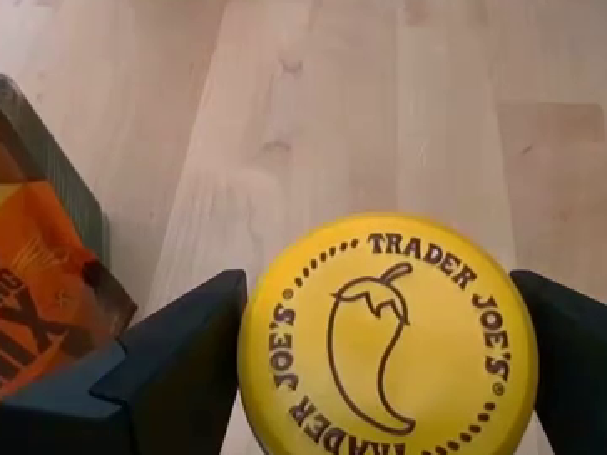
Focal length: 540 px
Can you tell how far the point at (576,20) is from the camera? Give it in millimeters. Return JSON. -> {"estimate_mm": 273}
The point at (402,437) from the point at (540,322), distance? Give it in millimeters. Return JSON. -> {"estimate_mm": 31}
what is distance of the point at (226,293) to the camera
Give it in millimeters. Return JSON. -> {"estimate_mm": 94}
